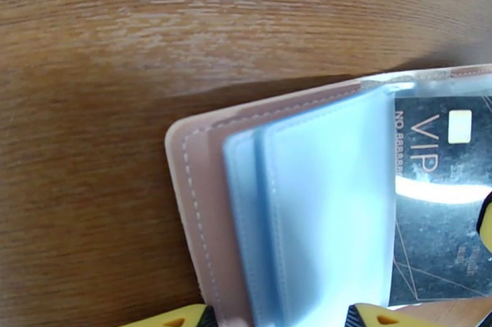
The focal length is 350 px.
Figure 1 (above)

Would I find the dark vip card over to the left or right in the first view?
Right.

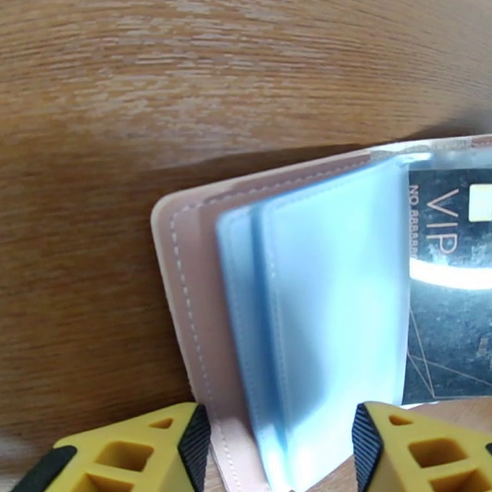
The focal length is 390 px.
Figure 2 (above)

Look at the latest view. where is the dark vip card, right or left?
Right.

